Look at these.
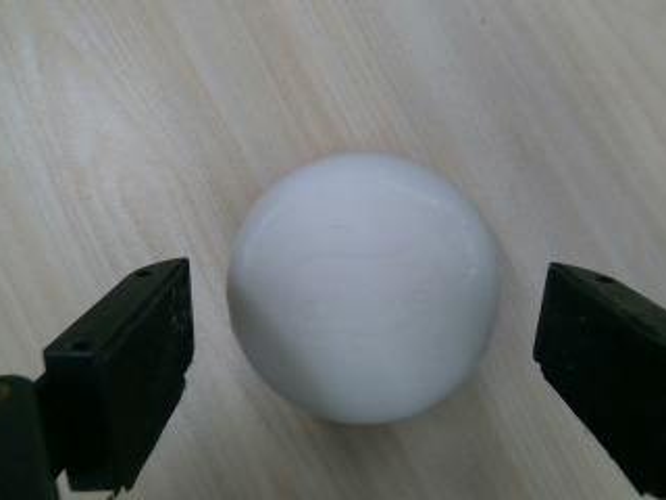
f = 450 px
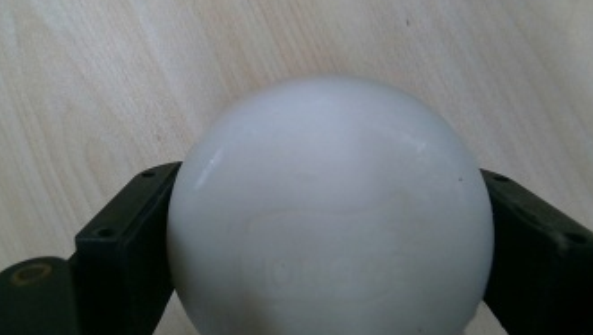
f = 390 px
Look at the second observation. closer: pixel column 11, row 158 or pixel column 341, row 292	pixel column 341, row 292
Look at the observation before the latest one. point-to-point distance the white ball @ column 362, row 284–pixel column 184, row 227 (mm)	65
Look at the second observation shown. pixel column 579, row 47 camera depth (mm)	133
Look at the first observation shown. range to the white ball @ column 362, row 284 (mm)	104
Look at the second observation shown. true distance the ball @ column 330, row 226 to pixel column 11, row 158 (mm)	131
